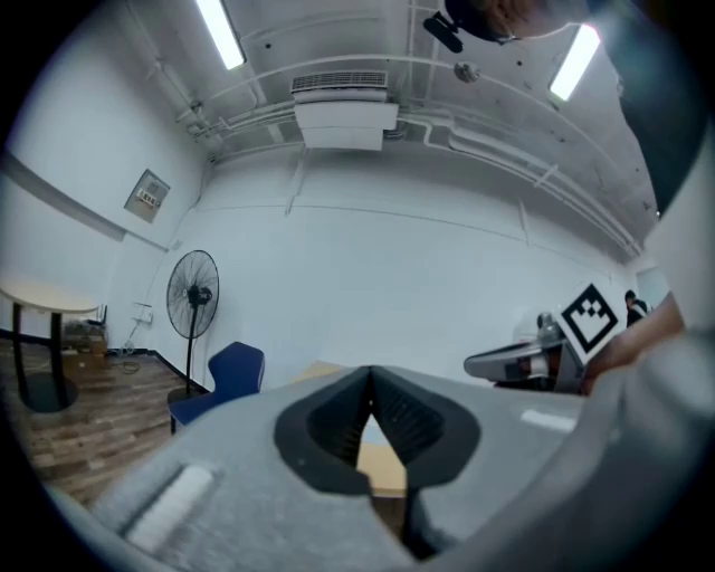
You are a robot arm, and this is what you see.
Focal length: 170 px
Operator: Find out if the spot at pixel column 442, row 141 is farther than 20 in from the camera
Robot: Yes.
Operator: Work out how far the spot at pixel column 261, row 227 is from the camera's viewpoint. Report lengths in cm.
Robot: 155.5 cm.
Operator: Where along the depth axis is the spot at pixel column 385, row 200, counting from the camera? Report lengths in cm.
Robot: 157.1 cm.
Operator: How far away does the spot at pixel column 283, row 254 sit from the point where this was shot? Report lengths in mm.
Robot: 1464 mm.
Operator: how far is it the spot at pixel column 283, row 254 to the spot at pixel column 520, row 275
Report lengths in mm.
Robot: 2311 mm.
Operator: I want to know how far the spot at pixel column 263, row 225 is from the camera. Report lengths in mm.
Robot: 1560 mm.
